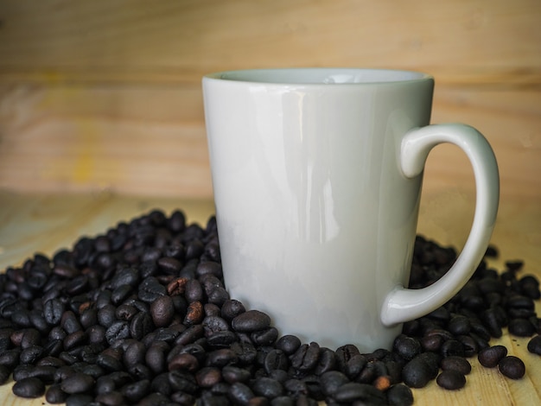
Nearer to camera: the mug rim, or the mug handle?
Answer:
mug handle
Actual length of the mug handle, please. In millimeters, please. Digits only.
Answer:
63
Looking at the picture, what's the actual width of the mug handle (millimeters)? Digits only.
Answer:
34
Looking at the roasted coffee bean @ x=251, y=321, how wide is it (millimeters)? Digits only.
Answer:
7
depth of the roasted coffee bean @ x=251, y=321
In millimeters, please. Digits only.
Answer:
354
